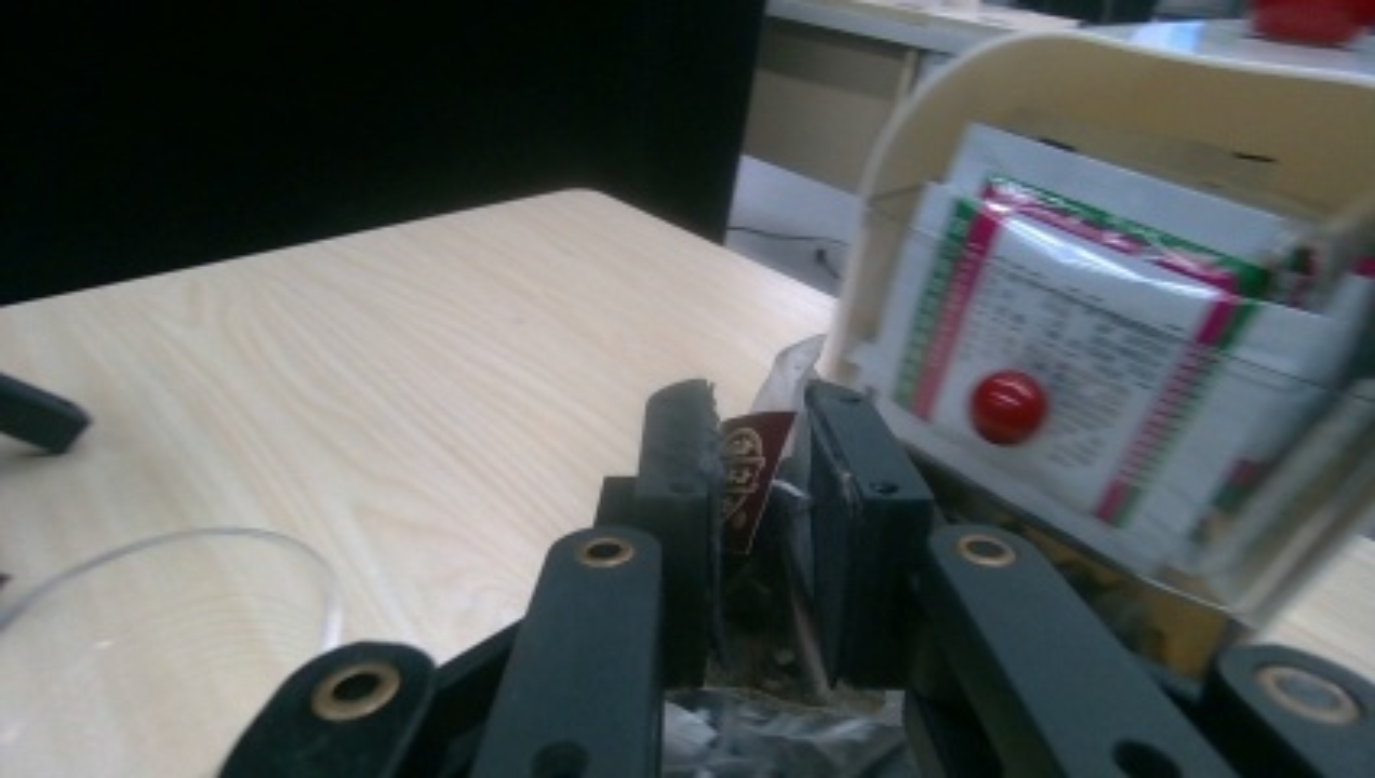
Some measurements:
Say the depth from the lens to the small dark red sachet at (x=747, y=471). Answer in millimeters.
102 millimeters
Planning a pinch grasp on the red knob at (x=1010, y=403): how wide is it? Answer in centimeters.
1.6 centimeters
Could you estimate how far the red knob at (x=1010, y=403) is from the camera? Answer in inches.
6.2 inches
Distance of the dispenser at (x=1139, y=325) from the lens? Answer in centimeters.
14.4 centimeters
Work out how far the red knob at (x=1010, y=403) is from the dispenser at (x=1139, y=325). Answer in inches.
1.2 inches
